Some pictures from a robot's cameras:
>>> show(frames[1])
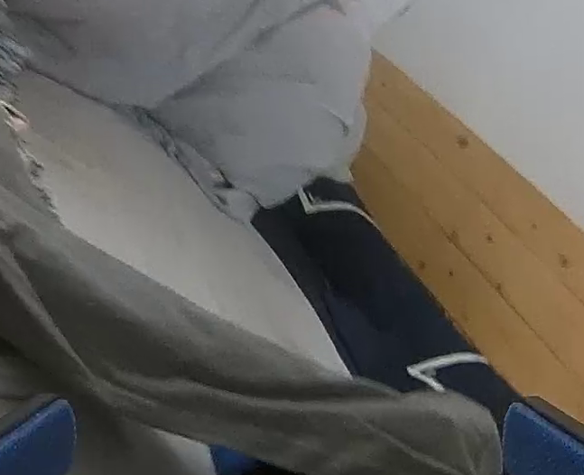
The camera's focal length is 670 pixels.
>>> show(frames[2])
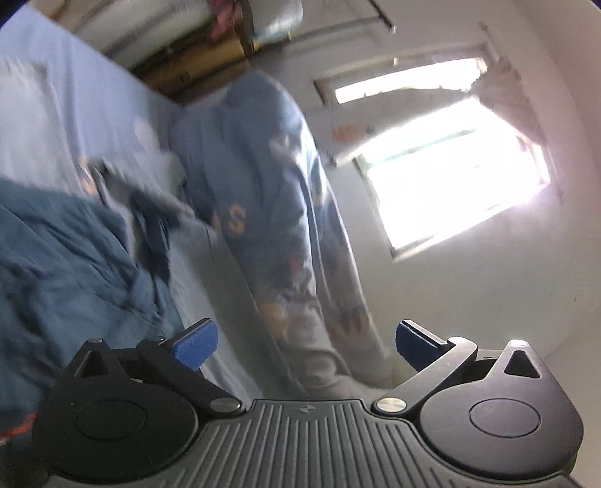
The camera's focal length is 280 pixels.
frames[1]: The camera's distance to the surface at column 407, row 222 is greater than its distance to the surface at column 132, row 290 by 99.9 centimetres.
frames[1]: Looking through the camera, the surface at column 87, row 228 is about 52.5 centimetres away.
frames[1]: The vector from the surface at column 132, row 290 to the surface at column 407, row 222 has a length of 104.4 centimetres.
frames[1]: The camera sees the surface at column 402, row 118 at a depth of 142.3 centimetres.
